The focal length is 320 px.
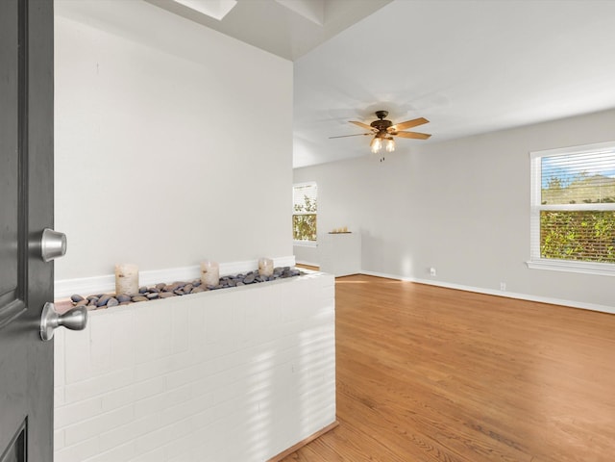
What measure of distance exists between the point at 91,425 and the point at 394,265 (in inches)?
226

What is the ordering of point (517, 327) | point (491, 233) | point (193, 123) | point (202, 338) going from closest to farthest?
point (202, 338)
point (193, 123)
point (517, 327)
point (491, 233)

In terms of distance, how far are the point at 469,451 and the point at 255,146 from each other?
2.15 m

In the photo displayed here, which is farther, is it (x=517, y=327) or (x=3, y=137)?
(x=517, y=327)

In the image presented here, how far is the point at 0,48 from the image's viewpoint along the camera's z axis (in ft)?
1.36

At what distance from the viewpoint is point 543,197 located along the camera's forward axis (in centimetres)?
459

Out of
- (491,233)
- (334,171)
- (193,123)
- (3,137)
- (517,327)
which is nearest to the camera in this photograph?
(3,137)

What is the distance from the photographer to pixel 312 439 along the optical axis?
180cm

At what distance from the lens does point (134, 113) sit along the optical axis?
1.71 metres

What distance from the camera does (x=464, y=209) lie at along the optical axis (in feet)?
17.5

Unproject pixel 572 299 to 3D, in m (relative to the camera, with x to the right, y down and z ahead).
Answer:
(3.53, 0.92, 4.33)

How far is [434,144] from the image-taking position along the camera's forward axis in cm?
568

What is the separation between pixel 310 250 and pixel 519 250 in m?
4.42

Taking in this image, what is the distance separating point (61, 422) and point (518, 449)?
2088 millimetres

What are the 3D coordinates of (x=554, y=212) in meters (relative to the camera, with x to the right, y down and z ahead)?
(3.44, -0.26, 4.51)

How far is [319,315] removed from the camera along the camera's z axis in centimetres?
191

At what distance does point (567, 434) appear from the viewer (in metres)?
1.81

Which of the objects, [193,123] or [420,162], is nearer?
[193,123]

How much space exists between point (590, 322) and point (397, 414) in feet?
10.3

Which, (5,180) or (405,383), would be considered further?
(405,383)

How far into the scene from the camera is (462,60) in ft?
9.15

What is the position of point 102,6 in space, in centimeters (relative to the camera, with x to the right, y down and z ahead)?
(-102, -112, 162)

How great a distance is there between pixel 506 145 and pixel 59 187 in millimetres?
5412
